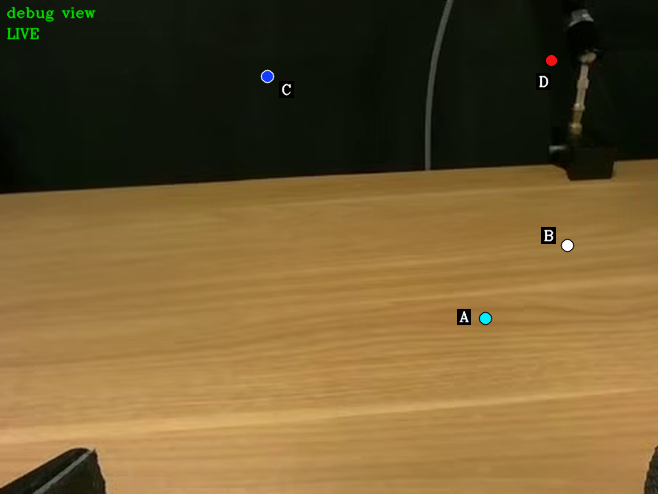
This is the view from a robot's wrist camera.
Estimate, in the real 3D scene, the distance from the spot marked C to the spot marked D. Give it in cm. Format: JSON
{"value_cm": 32.5}

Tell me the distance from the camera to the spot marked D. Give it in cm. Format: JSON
{"value_cm": 64.6}

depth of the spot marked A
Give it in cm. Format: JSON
{"value_cm": 37.1}

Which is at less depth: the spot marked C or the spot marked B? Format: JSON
{"value": "spot marked B"}

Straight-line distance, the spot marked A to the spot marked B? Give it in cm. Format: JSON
{"value_cm": 12.9}

